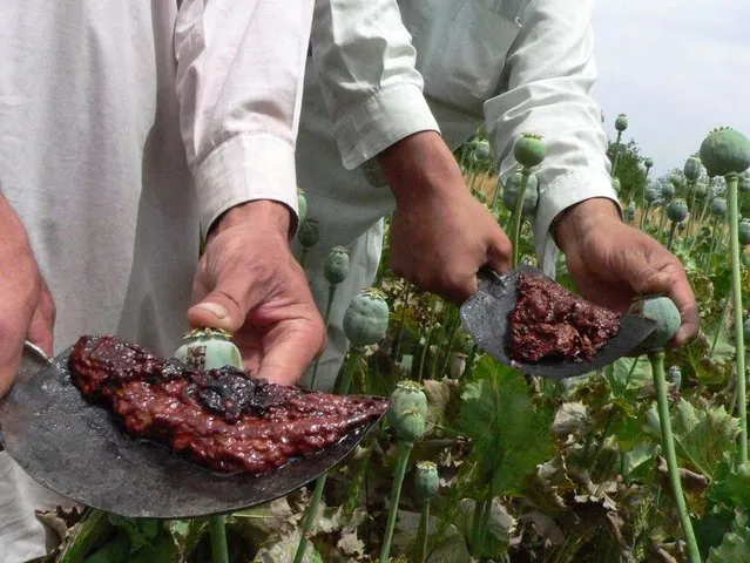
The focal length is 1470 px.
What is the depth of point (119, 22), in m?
1.18
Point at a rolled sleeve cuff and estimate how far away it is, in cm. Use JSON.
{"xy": [382, 123], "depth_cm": 139.0}
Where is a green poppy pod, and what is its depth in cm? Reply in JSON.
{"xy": [208, 350], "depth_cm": 92.7}
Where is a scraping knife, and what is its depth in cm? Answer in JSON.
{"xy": [495, 326], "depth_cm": 128.7}
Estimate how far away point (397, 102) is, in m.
1.38
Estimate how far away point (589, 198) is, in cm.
145.0
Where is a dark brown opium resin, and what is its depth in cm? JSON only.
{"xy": [214, 407], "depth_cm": 95.3}
